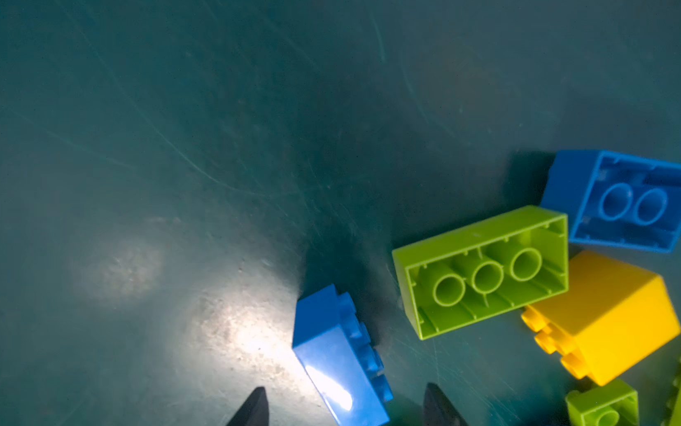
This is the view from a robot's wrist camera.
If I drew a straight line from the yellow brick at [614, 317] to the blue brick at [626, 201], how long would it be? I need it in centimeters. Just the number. 4.2
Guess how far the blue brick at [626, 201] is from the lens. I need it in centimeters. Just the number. 10.6
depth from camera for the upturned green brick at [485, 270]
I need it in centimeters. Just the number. 11.3
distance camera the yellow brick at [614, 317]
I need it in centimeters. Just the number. 10.4
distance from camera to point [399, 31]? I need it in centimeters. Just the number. 10.7
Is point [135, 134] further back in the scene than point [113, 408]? No.
